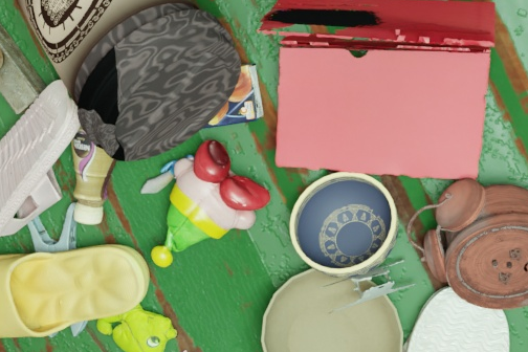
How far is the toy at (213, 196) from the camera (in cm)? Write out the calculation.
Edge pixels: (150, 252), (270, 197)
True size: about 14.5 cm
Size in pixels = sqrt((270 - 150)^2 + (252 - 197)^2) = 132 px
Focal length: about 960 px
Depth = focal length * true size / size in pixels = 960 * 14.5 / 132 = 105.5 cm
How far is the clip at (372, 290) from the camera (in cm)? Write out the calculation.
Edge pixels: (331, 310), (412, 283)
True size: about 8.9 cm
Size in pixels = sqrt((412 - 331)^2 + (310 - 283)^2) = 85 px
Depth = focal length * true size / size in pixels = 960 * 8.9 / 85 = 100.5 cm
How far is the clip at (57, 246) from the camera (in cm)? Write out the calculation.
Edge pixels: (67, 207), (81, 332)
True size: about 14.9 cm
Size in pixels = sqrt((81 - 67)^2 + (332 - 207)^2) = 126 px
Depth = focal length * true size / size in pixels = 960 * 14.9 / 126 = 113.5 cm
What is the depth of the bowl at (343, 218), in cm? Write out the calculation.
Edge pixels: (289, 224), (398, 224)
True size: about 11.6 cm
Size in pixels = 398 - 289 = 109 px
Depth = focal length * true size / size in pixels = 960 * 11.6 / 109 = 102.2 cm
